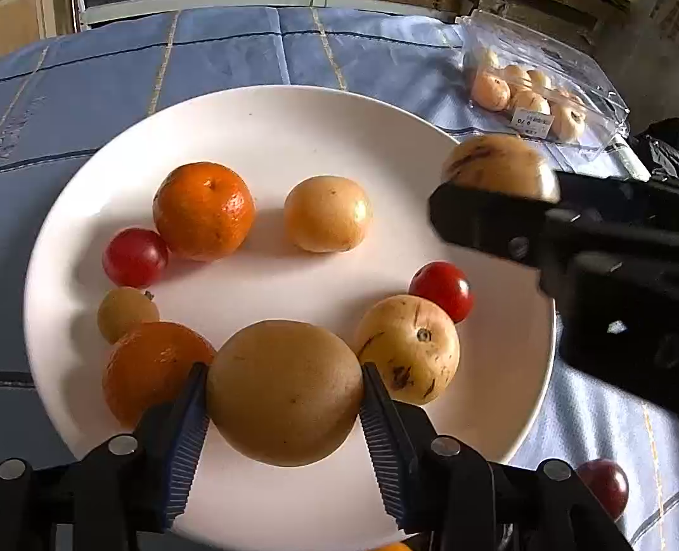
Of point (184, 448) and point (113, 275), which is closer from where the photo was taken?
point (184, 448)

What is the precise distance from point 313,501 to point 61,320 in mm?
131

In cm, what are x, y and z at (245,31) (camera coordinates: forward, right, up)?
(33.4, -8.8, 25.1)

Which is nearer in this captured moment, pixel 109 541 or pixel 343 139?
pixel 109 541

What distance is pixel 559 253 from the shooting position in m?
0.07

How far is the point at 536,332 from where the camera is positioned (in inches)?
6.65

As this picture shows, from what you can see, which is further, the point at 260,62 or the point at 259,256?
the point at 260,62

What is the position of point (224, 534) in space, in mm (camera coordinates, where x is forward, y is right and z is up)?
(102, -34, -85)

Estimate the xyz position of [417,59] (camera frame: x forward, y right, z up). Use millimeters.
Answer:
(356, 88, 223)

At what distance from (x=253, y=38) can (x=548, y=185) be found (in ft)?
1.10

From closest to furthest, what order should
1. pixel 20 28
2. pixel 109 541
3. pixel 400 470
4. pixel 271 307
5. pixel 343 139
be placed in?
pixel 109 541, pixel 400 470, pixel 271 307, pixel 343 139, pixel 20 28

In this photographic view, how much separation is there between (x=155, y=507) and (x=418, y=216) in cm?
20.3

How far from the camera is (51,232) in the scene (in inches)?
5.85

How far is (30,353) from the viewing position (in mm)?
115

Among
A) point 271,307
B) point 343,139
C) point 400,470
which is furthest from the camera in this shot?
point 343,139

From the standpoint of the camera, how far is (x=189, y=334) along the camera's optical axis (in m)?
0.13

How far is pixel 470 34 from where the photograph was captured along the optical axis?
0.31 m

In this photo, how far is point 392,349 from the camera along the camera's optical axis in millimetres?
137

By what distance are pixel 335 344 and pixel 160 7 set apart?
4.008 ft

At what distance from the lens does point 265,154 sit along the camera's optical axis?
23.0cm

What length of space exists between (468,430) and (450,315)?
5.2cm

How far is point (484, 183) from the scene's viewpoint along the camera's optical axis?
0.11 meters

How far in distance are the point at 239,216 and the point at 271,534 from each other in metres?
0.13
